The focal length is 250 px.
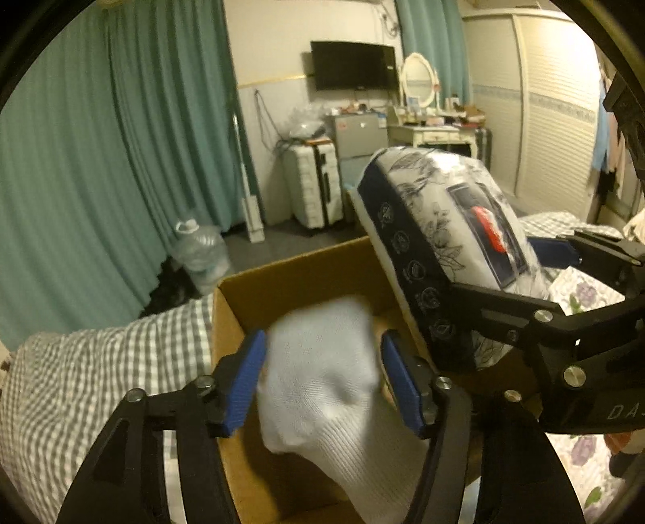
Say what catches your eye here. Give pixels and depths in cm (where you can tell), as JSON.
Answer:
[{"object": "white sock", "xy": [327, 387]}, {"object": "grey checked cover", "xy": [101, 363]}, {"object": "water jug", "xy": [200, 250]}, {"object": "pack", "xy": [444, 238], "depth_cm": 9.3}, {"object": "cardboard box", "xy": [298, 274], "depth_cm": 19.7}]

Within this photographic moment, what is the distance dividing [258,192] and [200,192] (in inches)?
17.62

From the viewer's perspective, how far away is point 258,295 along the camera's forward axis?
0.647ft

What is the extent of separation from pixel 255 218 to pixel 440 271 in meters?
1.770

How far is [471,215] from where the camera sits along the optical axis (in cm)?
9.1

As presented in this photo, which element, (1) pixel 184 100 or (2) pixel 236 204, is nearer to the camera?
(1) pixel 184 100

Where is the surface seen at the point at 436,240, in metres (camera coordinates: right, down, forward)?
(0.048, -0.013, 0.095)

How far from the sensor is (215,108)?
53.74 inches

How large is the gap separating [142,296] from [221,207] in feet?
2.984

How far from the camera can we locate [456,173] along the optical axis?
98 millimetres

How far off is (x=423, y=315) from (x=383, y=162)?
0.073 metres

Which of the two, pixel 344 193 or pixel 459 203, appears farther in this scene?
pixel 344 193

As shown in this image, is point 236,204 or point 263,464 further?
point 236,204

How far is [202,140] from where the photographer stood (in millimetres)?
1454

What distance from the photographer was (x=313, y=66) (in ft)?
4.285

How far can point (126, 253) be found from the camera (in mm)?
1115

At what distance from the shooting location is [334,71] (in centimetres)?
136.4

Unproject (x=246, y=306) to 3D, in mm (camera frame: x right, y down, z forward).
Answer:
(-61, 30, 200)
